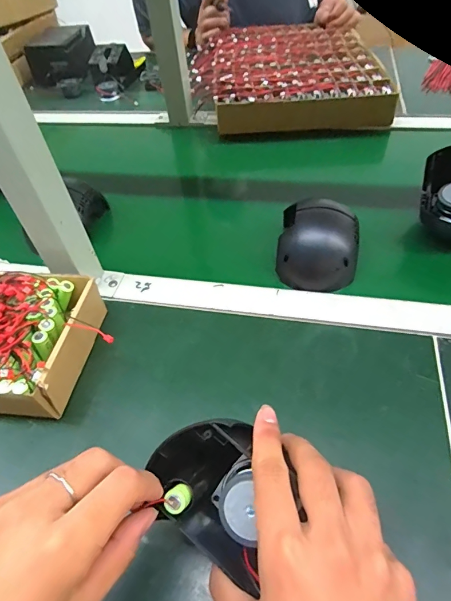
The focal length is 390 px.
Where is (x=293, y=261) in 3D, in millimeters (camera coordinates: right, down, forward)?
(77, -45, 444)

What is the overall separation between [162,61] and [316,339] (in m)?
0.561

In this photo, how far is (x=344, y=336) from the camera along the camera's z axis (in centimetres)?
39.7

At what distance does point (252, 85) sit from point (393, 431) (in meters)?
0.622

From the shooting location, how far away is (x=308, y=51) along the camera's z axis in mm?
822

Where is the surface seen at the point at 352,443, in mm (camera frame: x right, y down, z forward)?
(106, 119, 327)

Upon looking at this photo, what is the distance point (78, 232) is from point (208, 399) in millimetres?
231

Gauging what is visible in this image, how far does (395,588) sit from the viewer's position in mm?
190

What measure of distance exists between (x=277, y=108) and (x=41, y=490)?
0.659 m

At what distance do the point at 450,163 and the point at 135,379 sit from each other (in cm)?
44.9

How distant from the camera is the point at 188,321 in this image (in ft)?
1.423

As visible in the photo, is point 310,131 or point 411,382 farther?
point 310,131

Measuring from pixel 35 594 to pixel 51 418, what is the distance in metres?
0.219

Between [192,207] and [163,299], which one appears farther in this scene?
[192,207]

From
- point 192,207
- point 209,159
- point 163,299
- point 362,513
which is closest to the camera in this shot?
point 362,513

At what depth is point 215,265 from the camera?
94.9cm

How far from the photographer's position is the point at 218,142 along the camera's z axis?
0.738m

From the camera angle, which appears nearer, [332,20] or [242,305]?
[242,305]

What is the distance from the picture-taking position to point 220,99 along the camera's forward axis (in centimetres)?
66.9

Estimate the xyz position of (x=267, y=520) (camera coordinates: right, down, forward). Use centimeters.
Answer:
(2.2, 11.5, 20.5)

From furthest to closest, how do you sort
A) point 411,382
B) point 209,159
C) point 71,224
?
point 209,159 → point 71,224 → point 411,382

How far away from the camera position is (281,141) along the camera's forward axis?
728 millimetres

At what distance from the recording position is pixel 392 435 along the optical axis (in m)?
0.328
